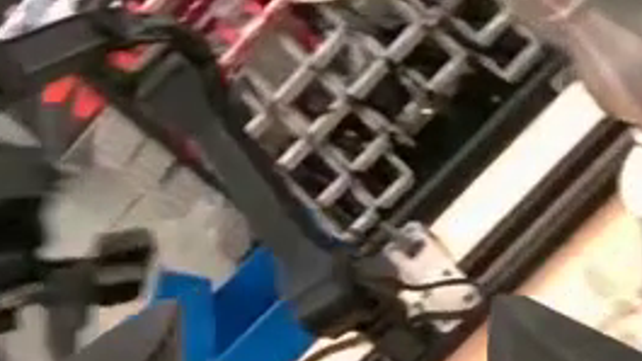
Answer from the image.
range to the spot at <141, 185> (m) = 2.96
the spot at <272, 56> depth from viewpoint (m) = 2.35
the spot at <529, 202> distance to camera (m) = 0.81
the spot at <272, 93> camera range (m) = 2.34
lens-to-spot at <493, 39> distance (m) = 2.41
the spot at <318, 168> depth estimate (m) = 2.50
